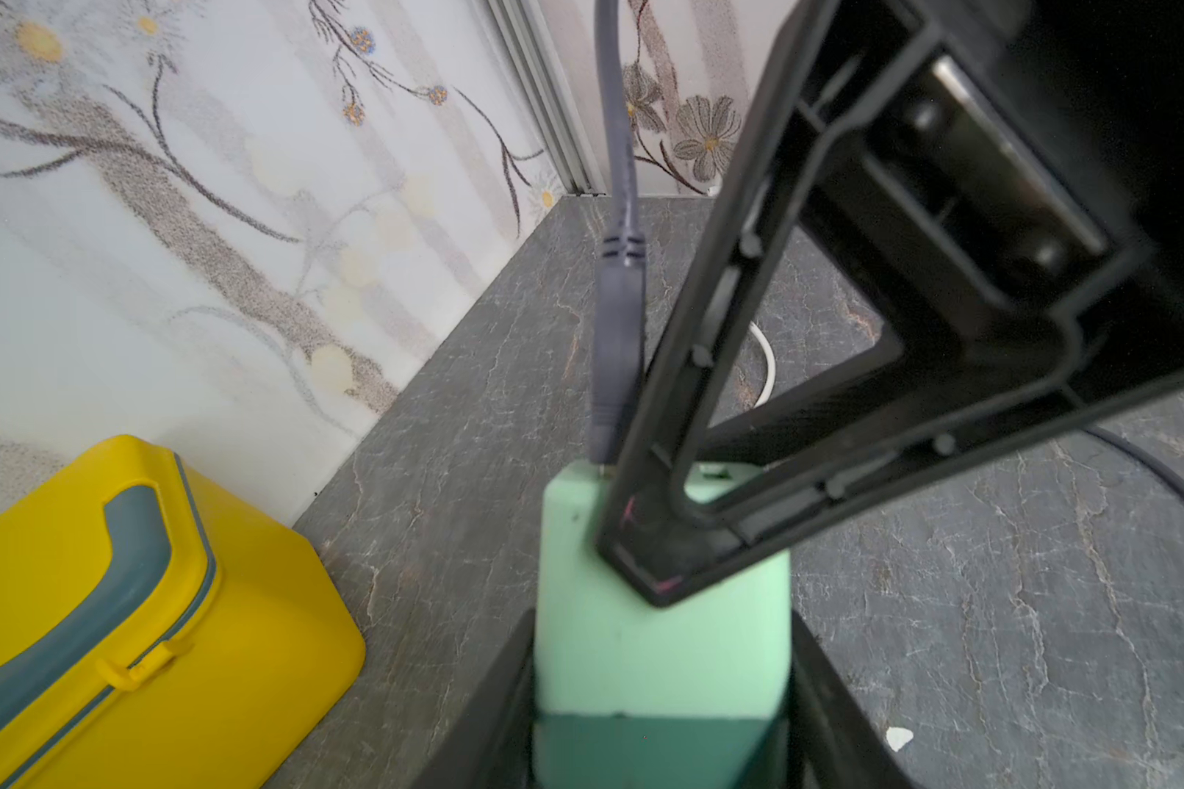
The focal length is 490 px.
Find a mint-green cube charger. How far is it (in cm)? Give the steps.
Position in the image: (662, 687)
Edge pixels: (536, 626), (789, 638)
Span in the image = sqrt((789 - 536)^2 + (638 - 626)^2) = 253 px
True span ≈ 3.8 cm
Depth = focal length * true span / span in the image = 490 * 3.8 / 253 = 7.4 cm
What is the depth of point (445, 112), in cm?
56.1
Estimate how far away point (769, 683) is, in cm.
7.4
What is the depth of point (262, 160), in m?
0.418
